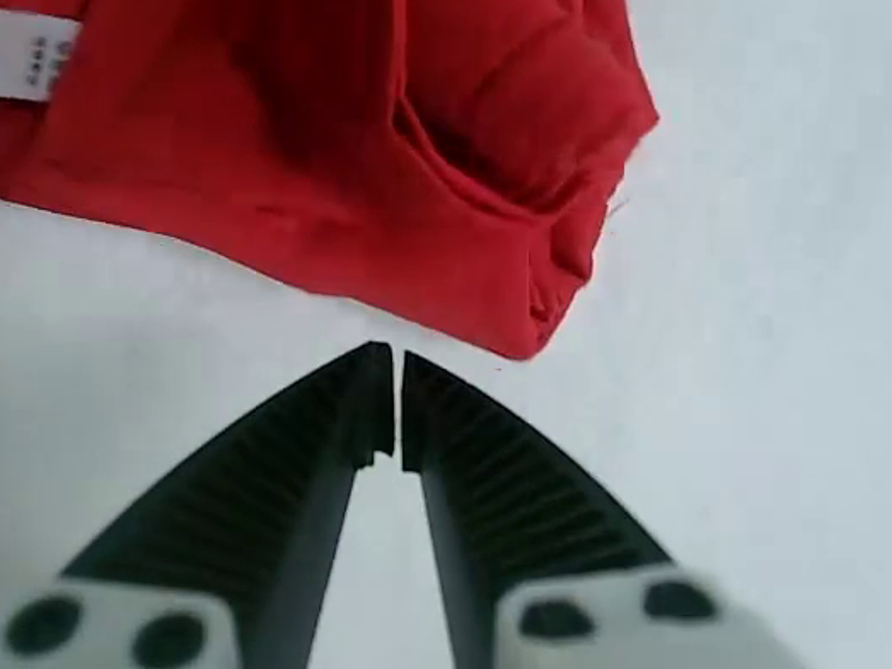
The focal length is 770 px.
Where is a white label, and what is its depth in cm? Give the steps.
Location: (28, 57)
Edge pixels: (17, 100), (30, 12)
Size in the image = sqrt((30 - 17)^2 + (100 - 12)^2) = 89 px
Physical size ≈ 1.8 cm
Depth = focal length * physical size / size in the image = 770 * 1.8 / 89 = 15.6 cm
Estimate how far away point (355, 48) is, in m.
0.16
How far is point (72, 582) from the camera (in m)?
0.08
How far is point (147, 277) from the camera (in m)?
0.19
